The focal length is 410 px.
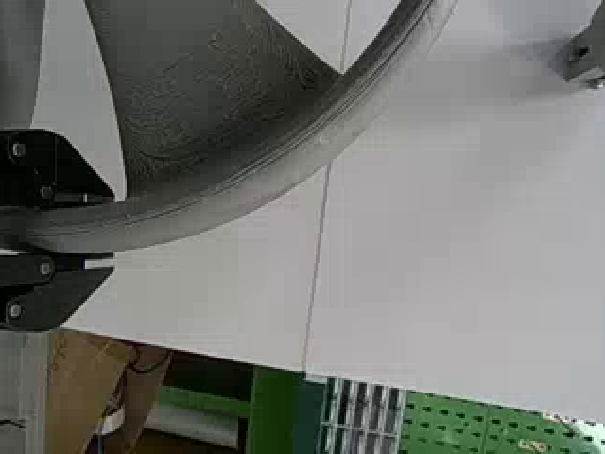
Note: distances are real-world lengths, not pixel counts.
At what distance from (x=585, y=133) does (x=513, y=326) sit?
0.17 meters

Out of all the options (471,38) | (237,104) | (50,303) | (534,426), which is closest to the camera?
(50,303)

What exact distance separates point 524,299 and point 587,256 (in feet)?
0.20

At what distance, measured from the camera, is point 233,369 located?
1.28 metres

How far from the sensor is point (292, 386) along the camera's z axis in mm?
516

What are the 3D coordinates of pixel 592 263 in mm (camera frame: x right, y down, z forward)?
(238, 30, 347)

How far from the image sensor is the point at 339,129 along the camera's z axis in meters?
0.12

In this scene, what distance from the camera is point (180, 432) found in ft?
3.86

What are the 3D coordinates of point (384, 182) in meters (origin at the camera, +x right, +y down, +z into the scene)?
(0.071, -0.038, 0.359)

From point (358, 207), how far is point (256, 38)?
0.774 feet

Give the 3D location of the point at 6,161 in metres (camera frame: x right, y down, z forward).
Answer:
(-0.084, -0.019, 0.110)

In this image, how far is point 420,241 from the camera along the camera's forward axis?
0.36 m

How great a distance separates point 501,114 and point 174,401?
115.4cm

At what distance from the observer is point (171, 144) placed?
0.465 feet

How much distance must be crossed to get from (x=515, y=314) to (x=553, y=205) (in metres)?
0.10

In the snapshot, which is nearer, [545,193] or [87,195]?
[87,195]

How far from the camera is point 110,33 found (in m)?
0.14

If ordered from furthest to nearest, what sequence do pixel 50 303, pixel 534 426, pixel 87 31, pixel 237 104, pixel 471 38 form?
pixel 534 426, pixel 87 31, pixel 471 38, pixel 237 104, pixel 50 303

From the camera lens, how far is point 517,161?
34.8 cm

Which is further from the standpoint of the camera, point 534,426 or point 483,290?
point 534,426

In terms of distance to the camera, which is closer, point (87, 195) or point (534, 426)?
point (87, 195)

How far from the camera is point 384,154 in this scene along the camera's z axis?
1.174 ft

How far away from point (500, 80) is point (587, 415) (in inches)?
11.45
